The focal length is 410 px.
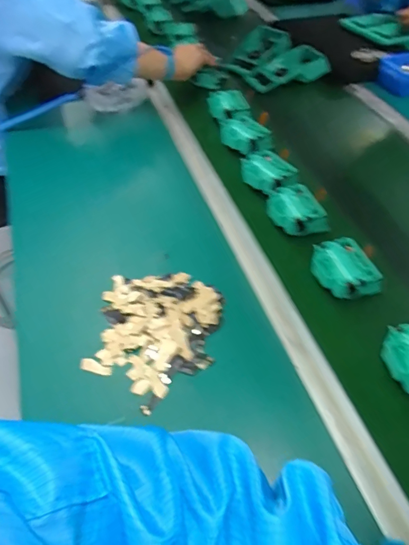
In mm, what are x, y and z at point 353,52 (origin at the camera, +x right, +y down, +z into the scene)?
(365, -540, 1003)

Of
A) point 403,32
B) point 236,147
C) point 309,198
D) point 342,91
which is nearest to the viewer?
point 309,198

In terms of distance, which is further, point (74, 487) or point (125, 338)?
point (125, 338)

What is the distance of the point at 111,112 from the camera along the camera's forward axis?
32.63 inches

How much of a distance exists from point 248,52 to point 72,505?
1054 mm

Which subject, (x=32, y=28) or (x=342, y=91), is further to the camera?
(x=342, y=91)

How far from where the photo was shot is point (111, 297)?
527 millimetres

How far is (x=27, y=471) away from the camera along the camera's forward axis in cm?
22.8

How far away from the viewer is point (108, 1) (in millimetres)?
1244

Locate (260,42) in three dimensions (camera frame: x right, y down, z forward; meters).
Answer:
(0.142, -0.581, 1.032)

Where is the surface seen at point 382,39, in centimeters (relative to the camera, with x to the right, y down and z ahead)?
(45.6, -59.7, 104.8)

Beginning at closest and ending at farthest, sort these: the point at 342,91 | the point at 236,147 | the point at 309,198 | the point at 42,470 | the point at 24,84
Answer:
the point at 42,470 → the point at 309,198 → the point at 236,147 → the point at 24,84 → the point at 342,91

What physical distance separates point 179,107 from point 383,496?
0.813m

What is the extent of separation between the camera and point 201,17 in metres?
1.262

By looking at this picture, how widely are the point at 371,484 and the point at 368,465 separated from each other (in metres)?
0.022

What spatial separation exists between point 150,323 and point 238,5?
3.765 ft

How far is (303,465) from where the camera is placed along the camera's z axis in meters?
0.310

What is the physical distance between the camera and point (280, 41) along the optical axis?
1005 millimetres

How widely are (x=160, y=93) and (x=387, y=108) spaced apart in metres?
0.501

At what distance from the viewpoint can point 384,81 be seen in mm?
924

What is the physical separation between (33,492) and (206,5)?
1397mm

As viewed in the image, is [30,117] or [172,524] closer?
[172,524]

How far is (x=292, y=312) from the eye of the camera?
62.8cm
